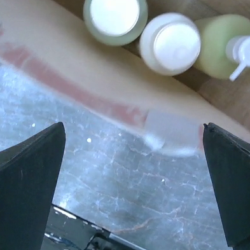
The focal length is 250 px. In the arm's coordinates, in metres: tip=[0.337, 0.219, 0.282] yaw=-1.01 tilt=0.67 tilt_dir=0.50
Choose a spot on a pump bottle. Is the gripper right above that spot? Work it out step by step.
Pump bottle: at (231, 51)
Where the gripper would land: (131, 122)
Gap right in the image ≈ 0.105 m
Gap up in the image ≈ 0.045 m
Image right, in the arm's axes = (cos(yaw), sin(yaw)) = (cos(-1.01), sin(-1.01)) = (0.532, -0.847)
Image up, in the arm's axes = (-sin(yaw), cos(yaw)) = (0.847, 0.532)
Move = gap right · image right + gap up · image up = 0.105 · (0.532, -0.847) + 0.045 · (0.847, 0.532) = (0.094, -0.065) m
New position = tip + move = (0.337, 0.219) + (0.094, -0.065) = (0.431, 0.154) m
Length of the move = √(0.094² + (-0.065)²) = 0.114 m
Lined up (within 0.02 m)? 0.114 ≥ 0.02, so no
